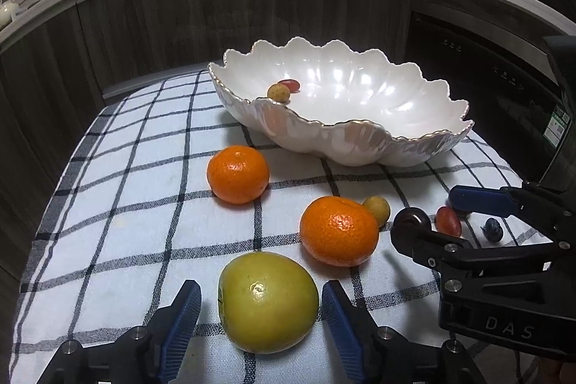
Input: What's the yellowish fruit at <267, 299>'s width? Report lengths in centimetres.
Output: That'd be about 4.3 centimetres.
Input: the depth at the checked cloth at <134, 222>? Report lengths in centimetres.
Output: The camera is 17.3 centimetres from the checked cloth at <134, 222>.
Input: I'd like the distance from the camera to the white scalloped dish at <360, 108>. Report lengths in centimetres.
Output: Maybe 27.4 centimetres.
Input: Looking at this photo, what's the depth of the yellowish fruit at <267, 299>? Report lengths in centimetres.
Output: Roughly 9.2 centimetres.
